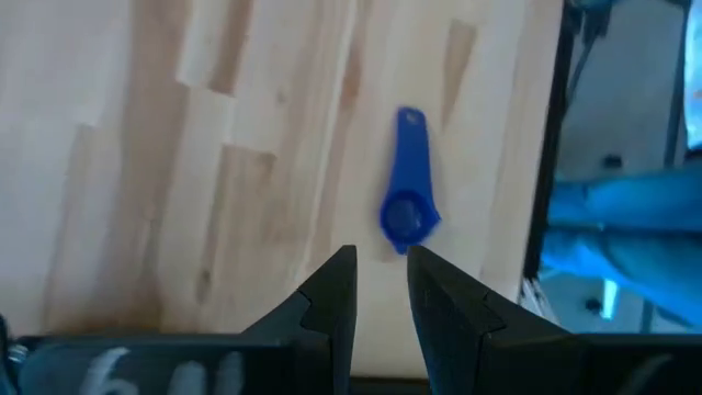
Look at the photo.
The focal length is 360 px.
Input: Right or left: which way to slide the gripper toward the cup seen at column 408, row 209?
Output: right
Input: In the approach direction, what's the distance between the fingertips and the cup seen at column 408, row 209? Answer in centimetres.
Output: 20.6
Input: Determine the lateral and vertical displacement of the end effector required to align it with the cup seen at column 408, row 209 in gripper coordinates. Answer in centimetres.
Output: 3.9 right and 6.2 down
